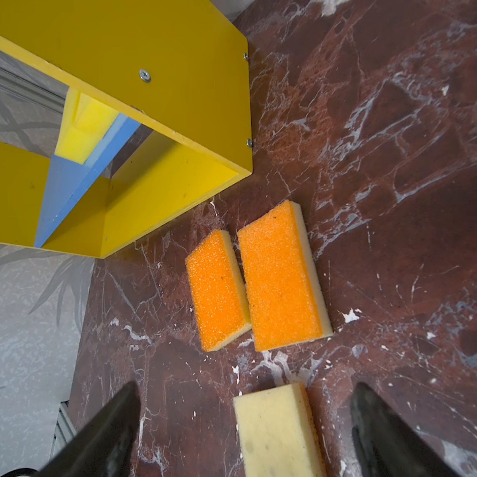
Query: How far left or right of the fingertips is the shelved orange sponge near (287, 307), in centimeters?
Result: 4.1 cm right
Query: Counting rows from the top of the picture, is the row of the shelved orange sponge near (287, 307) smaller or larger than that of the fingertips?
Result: smaller
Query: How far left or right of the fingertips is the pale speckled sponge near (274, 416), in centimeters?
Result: 2.8 cm right
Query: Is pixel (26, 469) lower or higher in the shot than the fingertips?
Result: lower
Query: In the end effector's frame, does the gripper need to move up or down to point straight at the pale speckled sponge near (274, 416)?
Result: down
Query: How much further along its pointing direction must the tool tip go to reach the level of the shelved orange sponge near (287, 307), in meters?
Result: 0.117 m
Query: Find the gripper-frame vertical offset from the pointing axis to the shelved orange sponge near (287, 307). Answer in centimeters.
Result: 6.2 cm down
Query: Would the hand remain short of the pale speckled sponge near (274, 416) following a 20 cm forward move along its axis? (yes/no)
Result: no
